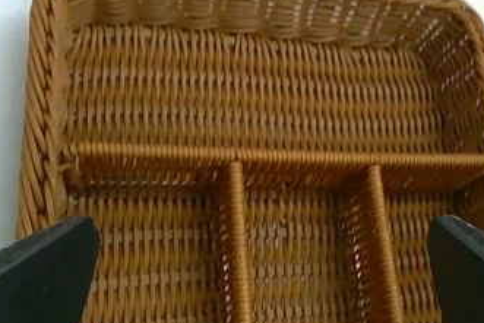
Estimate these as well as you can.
<question>Estimate the distance from the fingertips to the wicker tray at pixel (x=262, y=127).
a. 0.23 metres
b. 0.14 metres
c. 0.08 metres
d. 0.05 metres</question>
<answer>a. 0.23 metres</answer>
